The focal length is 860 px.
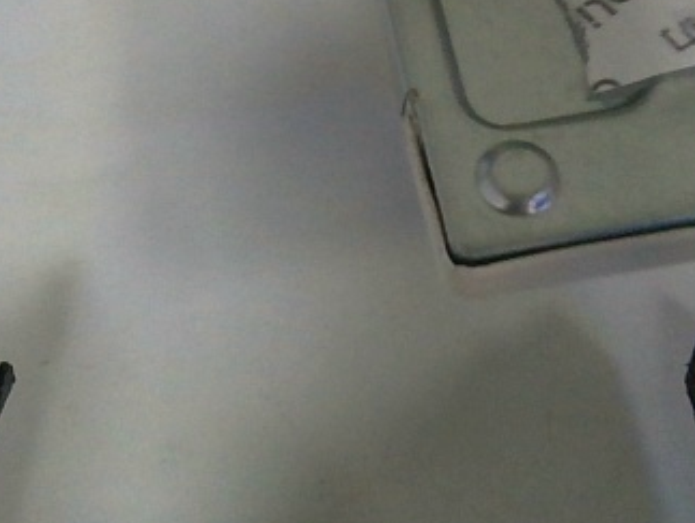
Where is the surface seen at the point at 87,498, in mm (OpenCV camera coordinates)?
(-35, 32, 114)

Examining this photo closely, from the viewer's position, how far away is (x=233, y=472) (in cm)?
11.5

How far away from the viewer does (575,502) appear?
4.44 inches

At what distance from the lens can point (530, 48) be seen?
9.2cm

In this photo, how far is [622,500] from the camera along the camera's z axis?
0.113m

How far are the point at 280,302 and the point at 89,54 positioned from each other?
2.20 inches

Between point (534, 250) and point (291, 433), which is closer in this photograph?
point (534, 250)

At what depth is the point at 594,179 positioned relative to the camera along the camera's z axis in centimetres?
8.6

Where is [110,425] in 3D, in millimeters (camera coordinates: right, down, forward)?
(-33, 22, 118)

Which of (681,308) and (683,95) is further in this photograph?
(681,308)

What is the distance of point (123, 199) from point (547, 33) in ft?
0.225

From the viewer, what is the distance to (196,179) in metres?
0.131

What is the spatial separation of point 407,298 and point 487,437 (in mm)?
21

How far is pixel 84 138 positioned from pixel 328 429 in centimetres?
6.0

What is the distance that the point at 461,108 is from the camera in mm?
89

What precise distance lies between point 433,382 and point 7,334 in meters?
0.061

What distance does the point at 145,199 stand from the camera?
0.130 m

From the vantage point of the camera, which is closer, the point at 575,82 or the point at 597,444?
the point at 575,82

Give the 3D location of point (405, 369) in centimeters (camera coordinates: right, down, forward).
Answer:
(0.8, 1.4, 12.0)

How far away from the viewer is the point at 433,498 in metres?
0.114

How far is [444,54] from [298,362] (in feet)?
0.160
